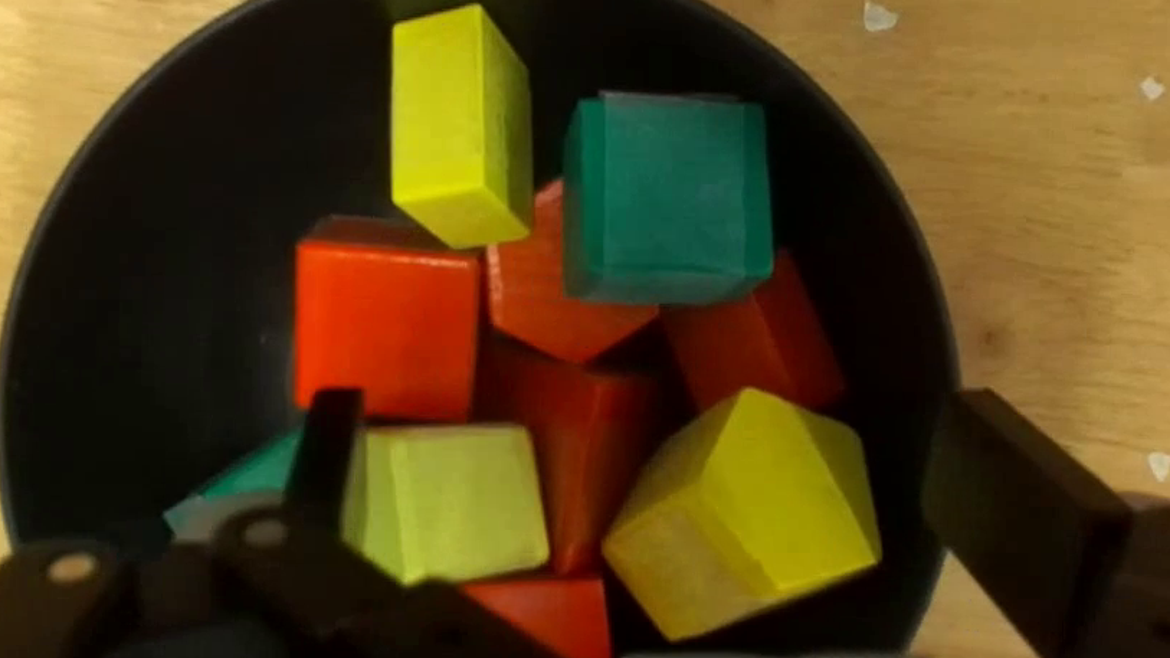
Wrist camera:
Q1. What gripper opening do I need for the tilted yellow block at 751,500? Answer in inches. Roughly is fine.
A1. 2 inches

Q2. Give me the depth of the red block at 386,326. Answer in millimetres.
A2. 216 millimetres

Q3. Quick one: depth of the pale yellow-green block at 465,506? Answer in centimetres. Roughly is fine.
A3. 21 centimetres

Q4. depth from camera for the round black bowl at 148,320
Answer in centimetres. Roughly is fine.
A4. 22 centimetres

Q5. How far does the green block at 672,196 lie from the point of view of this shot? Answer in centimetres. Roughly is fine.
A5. 19 centimetres

